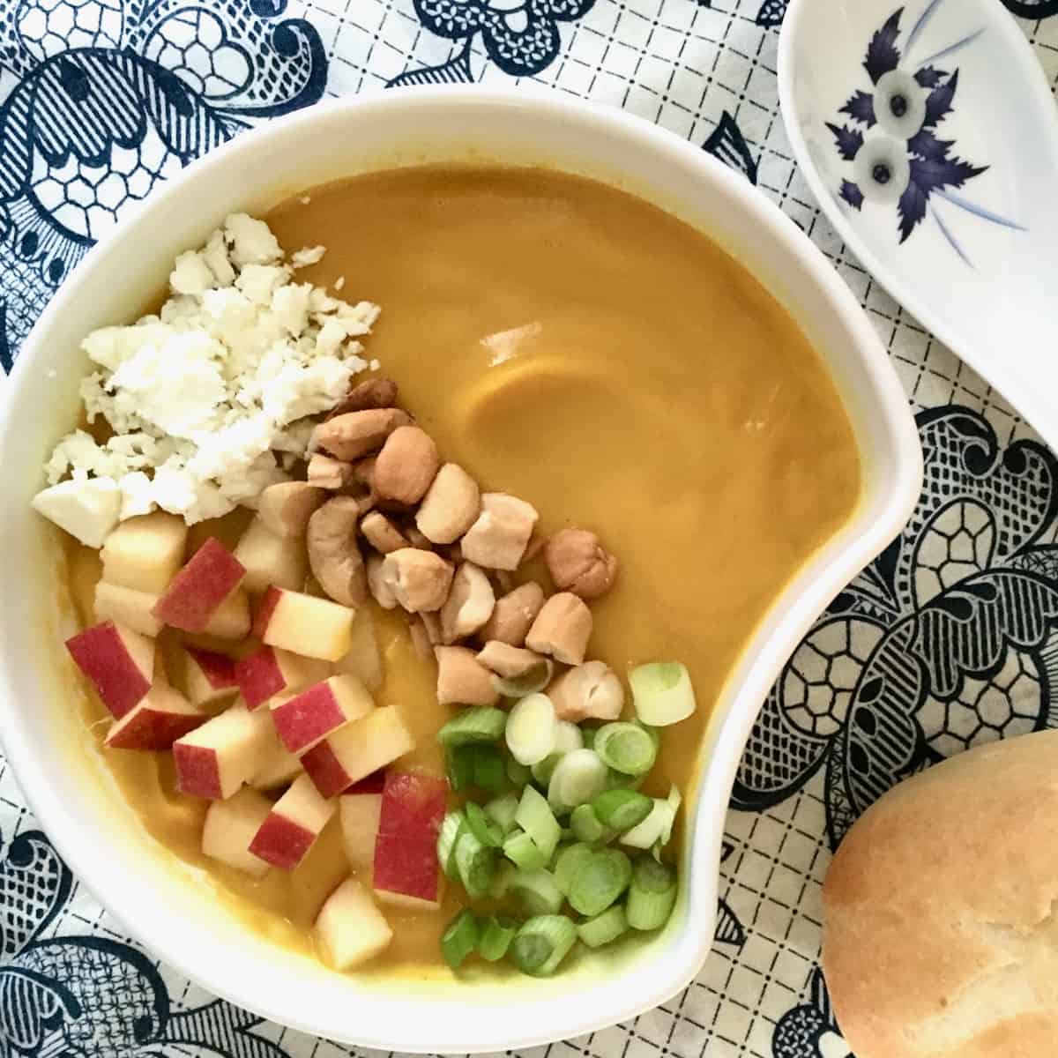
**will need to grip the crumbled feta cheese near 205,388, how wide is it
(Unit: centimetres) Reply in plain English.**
Side to side, the width of the crumbled feta cheese near 205,388 is about 3.7 cm.

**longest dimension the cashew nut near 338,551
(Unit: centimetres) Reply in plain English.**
A ruler laid along the cashew nut near 338,551 would read about 1.9 cm.

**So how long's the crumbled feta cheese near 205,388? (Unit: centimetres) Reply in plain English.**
In real life, the crumbled feta cheese near 205,388 is about 6.4 cm long.

